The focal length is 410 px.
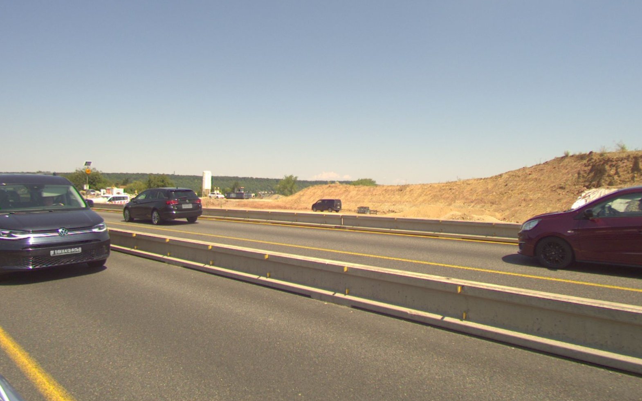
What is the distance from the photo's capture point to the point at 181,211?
15.4 meters

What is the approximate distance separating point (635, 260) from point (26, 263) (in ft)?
35.2

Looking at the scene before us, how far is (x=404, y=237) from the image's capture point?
39.0 ft

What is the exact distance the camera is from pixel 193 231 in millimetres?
14103

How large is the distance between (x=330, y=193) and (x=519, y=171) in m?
34.0

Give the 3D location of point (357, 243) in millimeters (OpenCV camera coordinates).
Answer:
(964, 1093, 10822)

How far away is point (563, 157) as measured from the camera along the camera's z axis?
44.3 meters

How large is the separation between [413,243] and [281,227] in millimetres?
6129

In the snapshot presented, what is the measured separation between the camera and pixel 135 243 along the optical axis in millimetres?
9199

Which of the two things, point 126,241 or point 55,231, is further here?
point 126,241

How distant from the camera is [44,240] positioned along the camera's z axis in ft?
25.7

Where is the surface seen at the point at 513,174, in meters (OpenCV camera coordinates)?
(23.30, -3.09, 49.25)

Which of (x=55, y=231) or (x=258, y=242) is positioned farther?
(x=258, y=242)

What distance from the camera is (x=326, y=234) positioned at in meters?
12.9

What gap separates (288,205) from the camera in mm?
76796

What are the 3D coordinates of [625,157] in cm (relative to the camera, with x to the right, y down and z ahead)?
(2588, -352, 3455)

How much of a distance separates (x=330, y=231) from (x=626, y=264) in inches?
332

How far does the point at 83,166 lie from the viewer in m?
32.8

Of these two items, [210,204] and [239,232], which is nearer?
[239,232]

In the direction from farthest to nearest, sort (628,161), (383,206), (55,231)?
(383,206) → (628,161) → (55,231)

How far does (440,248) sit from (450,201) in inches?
1799

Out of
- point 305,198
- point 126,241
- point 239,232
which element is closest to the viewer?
point 126,241

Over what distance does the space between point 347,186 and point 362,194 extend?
19.0ft
